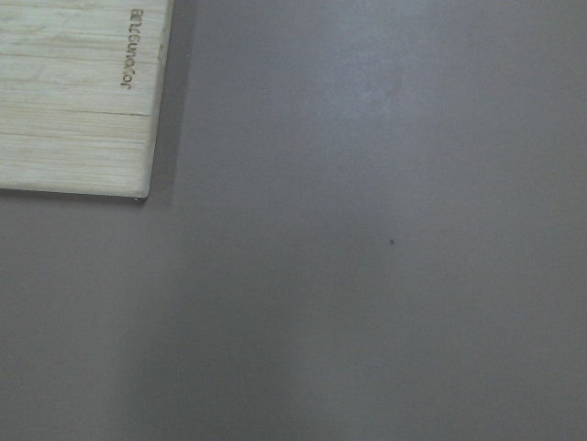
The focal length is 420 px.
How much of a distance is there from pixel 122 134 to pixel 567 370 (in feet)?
1.285

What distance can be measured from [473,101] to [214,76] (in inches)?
8.65

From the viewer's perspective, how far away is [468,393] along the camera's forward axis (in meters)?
0.321

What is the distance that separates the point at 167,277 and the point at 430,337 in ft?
0.695

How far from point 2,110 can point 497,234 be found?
413 mm

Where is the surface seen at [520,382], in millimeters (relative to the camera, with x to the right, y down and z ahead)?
(171, 124, 321)

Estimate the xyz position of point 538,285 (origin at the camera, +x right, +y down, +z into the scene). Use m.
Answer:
(0.191, 0.052, 0.331)

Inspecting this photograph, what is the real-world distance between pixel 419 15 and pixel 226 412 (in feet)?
1.192

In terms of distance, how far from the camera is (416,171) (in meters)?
0.347

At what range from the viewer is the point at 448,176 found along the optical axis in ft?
1.133

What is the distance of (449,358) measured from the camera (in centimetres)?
32.5

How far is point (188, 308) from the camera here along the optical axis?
335 mm

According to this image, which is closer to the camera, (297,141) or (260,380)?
(260,380)

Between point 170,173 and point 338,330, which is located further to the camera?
point 170,173

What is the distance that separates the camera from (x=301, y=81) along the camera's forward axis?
0.361 meters

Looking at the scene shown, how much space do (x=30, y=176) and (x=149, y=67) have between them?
0.422ft

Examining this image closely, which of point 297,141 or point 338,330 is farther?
point 297,141

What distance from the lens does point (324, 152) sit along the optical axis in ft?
1.151

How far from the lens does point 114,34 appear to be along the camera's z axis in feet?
1.157

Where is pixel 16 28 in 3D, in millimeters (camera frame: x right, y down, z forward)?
(-235, -161, 356)

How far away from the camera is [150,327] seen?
0.334 meters
